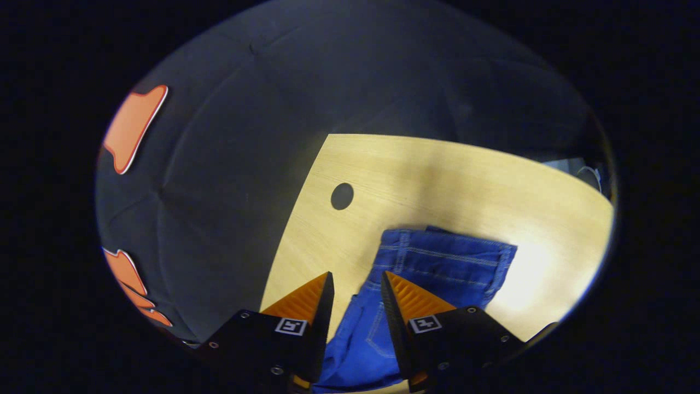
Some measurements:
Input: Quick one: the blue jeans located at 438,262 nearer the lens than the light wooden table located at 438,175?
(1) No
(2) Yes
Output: (2)
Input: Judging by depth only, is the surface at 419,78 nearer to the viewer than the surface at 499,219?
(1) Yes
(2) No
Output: (2)
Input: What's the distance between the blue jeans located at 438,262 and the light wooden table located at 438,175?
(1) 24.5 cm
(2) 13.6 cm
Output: (2)
